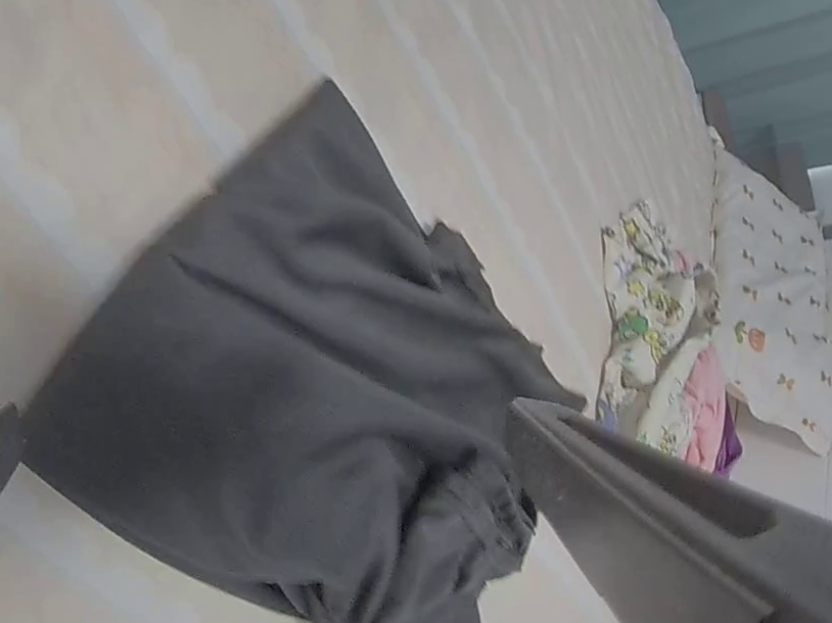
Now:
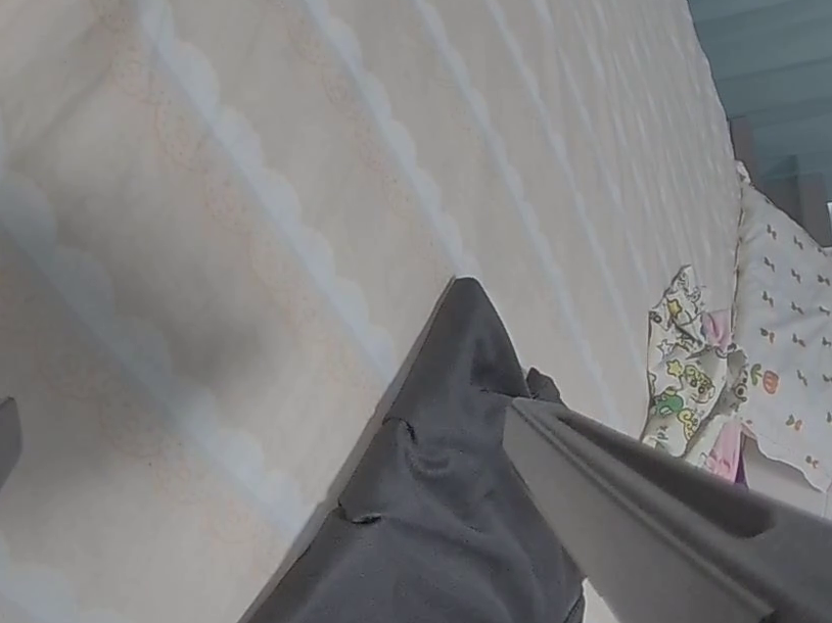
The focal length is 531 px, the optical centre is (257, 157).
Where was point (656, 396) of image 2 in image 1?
[618, 318]
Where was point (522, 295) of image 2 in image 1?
[421, 148]
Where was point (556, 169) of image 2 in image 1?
[462, 39]
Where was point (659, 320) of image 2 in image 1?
[614, 236]
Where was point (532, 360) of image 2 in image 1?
[441, 219]
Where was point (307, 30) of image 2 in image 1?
out of view
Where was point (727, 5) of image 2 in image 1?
out of view
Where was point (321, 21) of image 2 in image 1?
out of view
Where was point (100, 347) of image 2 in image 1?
out of view
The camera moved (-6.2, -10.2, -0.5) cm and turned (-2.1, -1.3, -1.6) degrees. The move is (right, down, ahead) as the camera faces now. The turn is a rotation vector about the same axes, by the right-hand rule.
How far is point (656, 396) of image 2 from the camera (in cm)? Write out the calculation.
Same point in image 1: (618, 318)
Lens distortion: too large to triangulate
Depth ≈ 45.0 cm
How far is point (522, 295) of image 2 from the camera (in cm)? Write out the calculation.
Same point in image 1: (421, 148)
Lens distortion: too large to triangulate
Depth ≈ 30.7 cm
